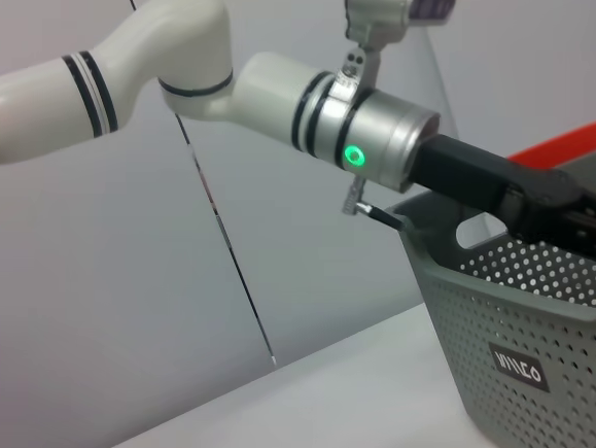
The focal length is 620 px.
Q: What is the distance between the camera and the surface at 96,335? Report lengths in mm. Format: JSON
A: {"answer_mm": 788}
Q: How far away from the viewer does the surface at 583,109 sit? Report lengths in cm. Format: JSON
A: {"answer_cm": 72.4}
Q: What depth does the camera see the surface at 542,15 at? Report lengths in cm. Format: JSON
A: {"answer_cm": 68.1}
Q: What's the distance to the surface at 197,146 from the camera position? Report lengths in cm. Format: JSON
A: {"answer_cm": 81.8}
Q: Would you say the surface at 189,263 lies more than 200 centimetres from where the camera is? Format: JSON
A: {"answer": false}
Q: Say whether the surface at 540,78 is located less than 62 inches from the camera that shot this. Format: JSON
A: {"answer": true}
